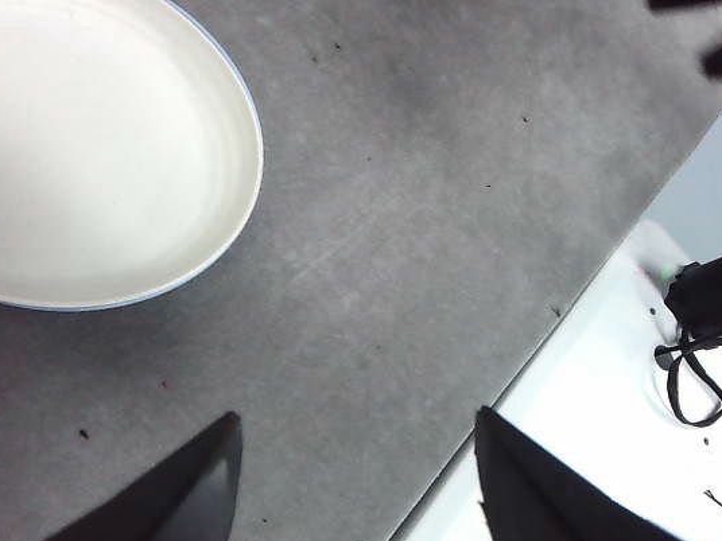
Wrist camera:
Prompt: Q: distance between pixel 72,20 and pixel 511,102? Report lengths in cm.
Response: ~32.0 centimetres

Prompt: how far away is pixel 18,271 from pixel 691,135
Report lengths in cm.
Response: ~58.3 centimetres

Prompt: Camera distance of pixel 691,135? Report lengths in cm.
Response: ~59.4 centimetres

Prompt: What's the z-distance of pixel 18,271 from the camera? Report lengths in cm.
Response: ~29.3 centimetres

Prompt: quick check: pixel 85,229 or pixel 511,102 closer to cam?
Response: pixel 85,229

Prompt: For this image, determine the depth of pixel 212,71. Report lengths in cm.
Response: ~37.5 centimetres

Prompt: delta depth pixel 577,431 vs pixel 72,20? Report lengths in cm.
Response: ~7.2 centimetres

